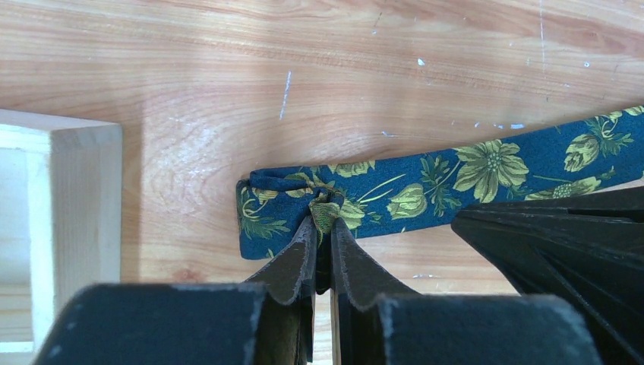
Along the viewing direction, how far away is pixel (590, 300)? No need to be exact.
0.11 m
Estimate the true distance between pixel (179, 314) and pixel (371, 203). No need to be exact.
0.14 m
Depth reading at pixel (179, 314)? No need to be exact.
0.03 m
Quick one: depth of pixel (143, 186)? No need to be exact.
0.15 m
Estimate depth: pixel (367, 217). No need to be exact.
0.17 m
